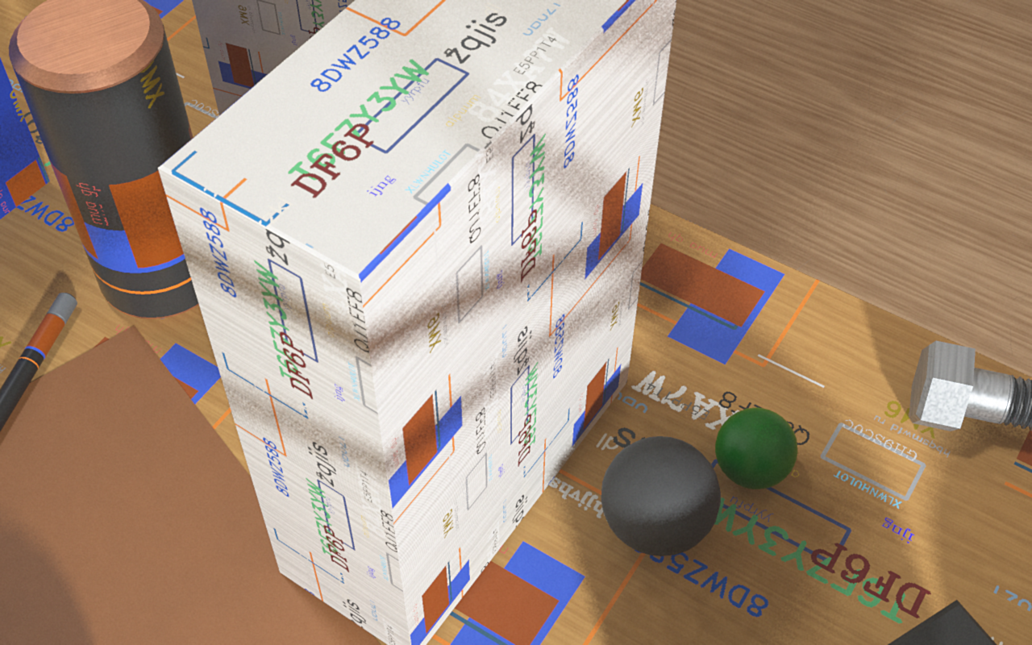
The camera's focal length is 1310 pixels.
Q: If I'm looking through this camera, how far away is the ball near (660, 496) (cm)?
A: around 45.0 centimeters
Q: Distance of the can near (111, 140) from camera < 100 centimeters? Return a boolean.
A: true
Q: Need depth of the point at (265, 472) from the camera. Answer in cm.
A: around 40.9 centimeters
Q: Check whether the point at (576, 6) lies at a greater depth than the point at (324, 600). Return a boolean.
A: false
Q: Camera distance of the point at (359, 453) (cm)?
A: around 35.4 centimeters
